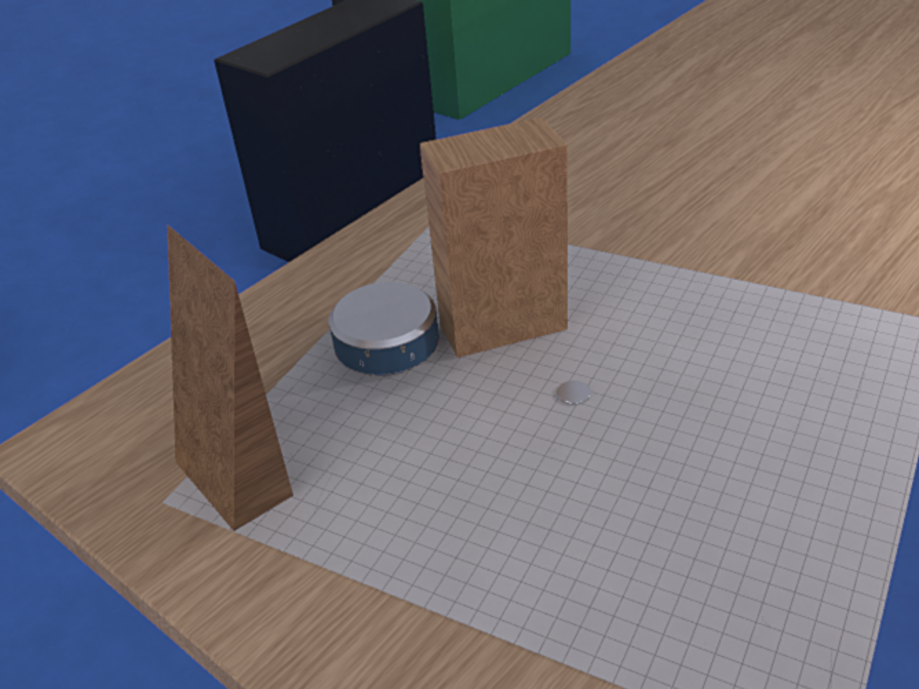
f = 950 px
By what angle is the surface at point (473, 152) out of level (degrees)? 0 deg
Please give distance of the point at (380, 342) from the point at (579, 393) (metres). 0.15 m
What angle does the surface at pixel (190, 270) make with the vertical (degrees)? 15 deg
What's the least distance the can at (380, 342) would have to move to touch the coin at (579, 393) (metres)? 0.11 m
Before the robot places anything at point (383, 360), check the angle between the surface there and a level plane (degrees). 90 deg
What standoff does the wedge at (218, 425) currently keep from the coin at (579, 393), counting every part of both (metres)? 0.20 m
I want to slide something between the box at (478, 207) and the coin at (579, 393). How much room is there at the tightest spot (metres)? 0.06 m
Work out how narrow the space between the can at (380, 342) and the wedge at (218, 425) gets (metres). 0.10 m
